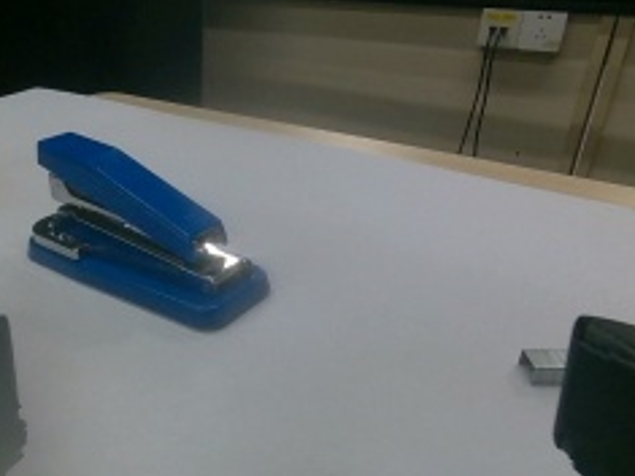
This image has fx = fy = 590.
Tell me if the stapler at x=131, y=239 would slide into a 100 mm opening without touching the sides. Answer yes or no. Yes.
